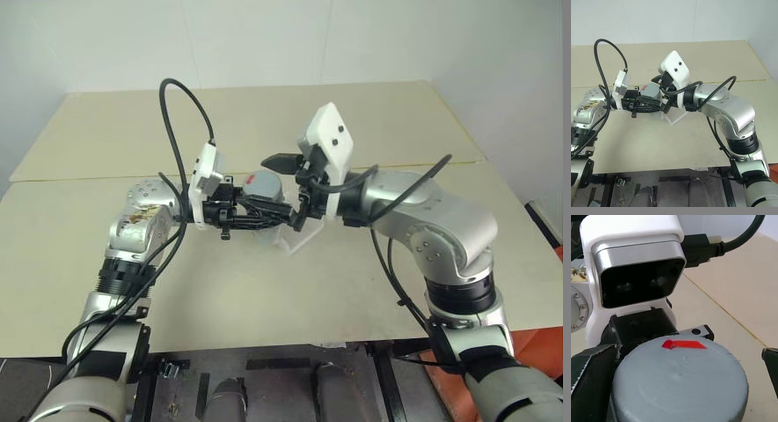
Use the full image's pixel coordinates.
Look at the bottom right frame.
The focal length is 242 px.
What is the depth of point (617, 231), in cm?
10.9
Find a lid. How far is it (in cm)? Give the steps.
Pixel: (680, 391)
Edges: (613, 382), (746, 405)
Size in pixels = sqrt((746 - 613)^2 + (405 - 382)^2) = 135 px
Actual size: about 4.6 cm
Depth = focal length * actual size / size in pixels = 242 * 4.6 / 135 = 8.2 cm
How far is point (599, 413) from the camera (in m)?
0.077
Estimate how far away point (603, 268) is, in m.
0.109
